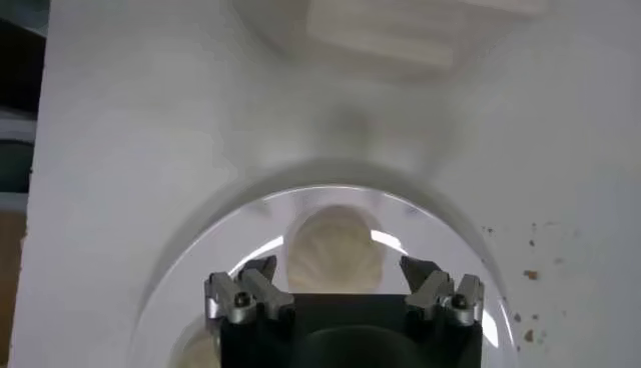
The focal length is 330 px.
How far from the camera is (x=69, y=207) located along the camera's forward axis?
27.3cm

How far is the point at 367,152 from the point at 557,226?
19.5cm

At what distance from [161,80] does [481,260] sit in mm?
312

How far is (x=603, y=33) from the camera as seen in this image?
32.6cm

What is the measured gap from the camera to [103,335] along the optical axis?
26.8 centimetres

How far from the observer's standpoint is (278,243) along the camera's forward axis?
0.897 feet

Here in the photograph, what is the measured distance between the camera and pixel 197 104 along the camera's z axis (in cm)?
28.8

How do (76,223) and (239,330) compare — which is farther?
(76,223)

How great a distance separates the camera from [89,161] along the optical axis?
0.28 meters

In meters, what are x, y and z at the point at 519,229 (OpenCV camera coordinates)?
(0.182, 0.039, 0.309)

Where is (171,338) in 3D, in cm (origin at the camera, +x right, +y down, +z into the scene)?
(-11.9, 11.8, 25.8)

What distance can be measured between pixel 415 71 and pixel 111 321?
1.119 ft

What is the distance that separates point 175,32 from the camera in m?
0.29

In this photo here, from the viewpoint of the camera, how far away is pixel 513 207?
309 millimetres

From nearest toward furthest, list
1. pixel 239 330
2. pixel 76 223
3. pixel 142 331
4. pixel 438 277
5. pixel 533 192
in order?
pixel 239 330 → pixel 438 277 → pixel 142 331 → pixel 76 223 → pixel 533 192

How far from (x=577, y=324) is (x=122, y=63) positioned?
0.47 m

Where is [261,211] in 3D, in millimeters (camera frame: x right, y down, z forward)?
(-49, 19, 264)

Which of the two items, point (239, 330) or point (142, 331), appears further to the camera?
point (142, 331)

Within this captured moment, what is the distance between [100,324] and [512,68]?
1.415 feet

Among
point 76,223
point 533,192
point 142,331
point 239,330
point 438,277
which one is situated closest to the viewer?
point 239,330

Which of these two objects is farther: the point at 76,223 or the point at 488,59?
the point at 488,59

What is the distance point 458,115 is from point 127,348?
0.35 metres

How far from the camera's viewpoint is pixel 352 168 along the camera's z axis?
29.8 cm
